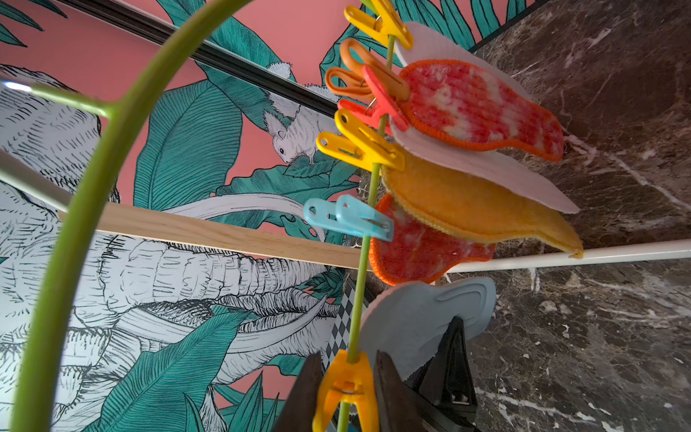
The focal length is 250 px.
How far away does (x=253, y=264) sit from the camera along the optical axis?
643mm

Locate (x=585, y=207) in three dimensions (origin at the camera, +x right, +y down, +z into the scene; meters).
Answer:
(0.254, -0.008, 0.262)

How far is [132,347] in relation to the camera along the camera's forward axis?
1.731 feet

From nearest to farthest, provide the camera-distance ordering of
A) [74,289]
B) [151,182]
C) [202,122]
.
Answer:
[74,289]
[151,182]
[202,122]

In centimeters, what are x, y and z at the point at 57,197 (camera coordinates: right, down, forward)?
(-21.3, -1.3, 18.0)

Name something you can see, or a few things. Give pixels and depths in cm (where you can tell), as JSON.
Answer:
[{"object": "red-orange mottled insole", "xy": [479, 111], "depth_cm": 20.4}, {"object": "yellow peg", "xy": [347, 393]}, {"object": "white insole", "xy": [509, 180]}, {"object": "fuzzy yellow insole", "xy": [471, 214], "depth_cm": 17.4}, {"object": "grey-blue insole", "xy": [426, 325]}]

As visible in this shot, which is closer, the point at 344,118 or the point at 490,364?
the point at 344,118

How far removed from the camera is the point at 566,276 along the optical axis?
26.3 cm

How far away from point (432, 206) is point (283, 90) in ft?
2.103

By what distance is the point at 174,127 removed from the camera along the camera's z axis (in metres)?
0.574

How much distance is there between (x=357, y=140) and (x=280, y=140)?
1.972 ft

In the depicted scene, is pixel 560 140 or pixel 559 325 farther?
pixel 560 140

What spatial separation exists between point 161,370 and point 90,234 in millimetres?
671

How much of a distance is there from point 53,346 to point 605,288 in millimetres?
373

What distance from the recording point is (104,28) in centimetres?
52.7

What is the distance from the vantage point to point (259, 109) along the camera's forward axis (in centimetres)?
66.3

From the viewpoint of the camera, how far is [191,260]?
580mm

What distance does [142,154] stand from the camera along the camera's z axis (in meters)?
0.545
